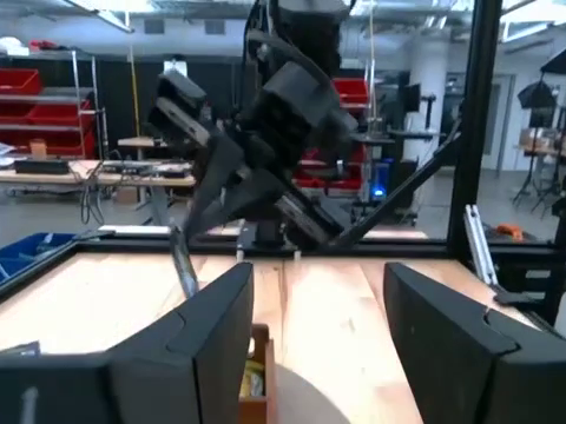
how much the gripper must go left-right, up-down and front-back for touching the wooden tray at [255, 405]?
Left by 33 millimeters, down by 173 millimeters and forward by 120 millimeters
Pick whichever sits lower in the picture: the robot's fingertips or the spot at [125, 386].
The spot at [125, 386]
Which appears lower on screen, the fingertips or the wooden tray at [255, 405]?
The wooden tray at [255, 405]
